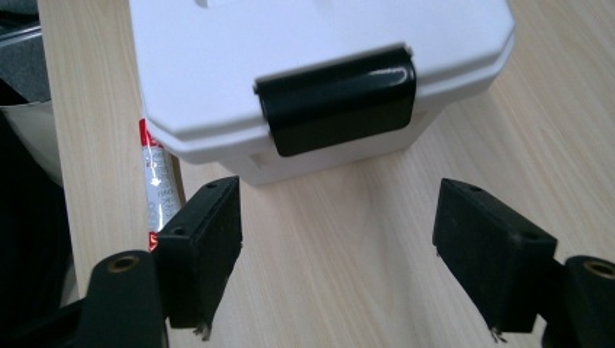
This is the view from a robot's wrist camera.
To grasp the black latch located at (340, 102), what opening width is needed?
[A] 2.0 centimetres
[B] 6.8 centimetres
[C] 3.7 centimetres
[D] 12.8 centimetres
[C]
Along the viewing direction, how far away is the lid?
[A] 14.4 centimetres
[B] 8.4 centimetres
[A]
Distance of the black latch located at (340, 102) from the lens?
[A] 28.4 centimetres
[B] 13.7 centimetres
[B]
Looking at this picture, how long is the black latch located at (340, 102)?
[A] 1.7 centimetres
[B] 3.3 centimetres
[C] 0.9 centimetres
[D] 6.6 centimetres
[D]
